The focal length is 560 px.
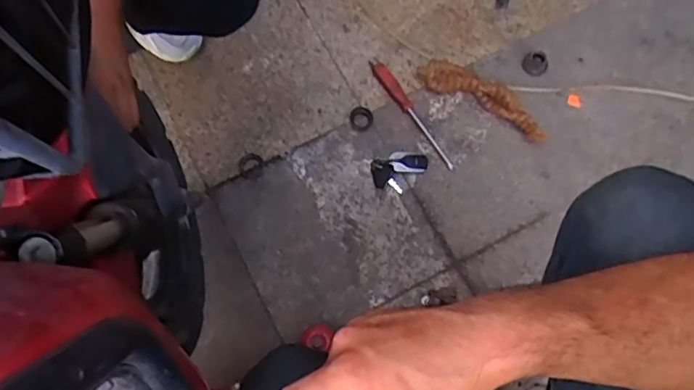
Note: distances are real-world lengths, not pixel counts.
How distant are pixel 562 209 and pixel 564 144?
11.1 cm

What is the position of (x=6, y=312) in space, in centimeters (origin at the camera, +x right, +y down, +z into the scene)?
(-15.3, 5.3, 25.3)

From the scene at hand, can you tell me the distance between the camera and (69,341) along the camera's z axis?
25.8cm

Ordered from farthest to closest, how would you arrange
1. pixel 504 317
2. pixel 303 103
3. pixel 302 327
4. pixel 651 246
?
pixel 303 103
pixel 302 327
pixel 651 246
pixel 504 317

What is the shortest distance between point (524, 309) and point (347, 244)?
1.837ft

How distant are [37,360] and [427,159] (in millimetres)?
767

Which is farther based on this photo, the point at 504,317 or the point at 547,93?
the point at 547,93

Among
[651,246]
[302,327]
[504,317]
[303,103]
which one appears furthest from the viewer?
[303,103]

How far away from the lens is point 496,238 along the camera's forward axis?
91.9 centimetres

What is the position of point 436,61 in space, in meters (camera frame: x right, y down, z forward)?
(0.157, -0.233, 0.987)

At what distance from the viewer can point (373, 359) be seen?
0.346 meters

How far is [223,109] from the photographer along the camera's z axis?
0.966 meters

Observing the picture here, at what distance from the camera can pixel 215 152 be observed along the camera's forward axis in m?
0.942

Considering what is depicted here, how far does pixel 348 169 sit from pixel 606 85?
0.501 metres

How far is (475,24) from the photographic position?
1.017 m

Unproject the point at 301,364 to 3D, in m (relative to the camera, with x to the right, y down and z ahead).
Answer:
(-0.051, 0.191, 0.634)

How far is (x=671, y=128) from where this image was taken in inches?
38.44

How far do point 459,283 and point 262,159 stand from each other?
37.7 centimetres

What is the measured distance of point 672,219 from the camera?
443 millimetres

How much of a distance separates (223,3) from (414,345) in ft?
1.578

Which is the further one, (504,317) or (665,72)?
(665,72)

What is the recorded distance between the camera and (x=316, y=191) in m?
0.926

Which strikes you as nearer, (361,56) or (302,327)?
(302,327)
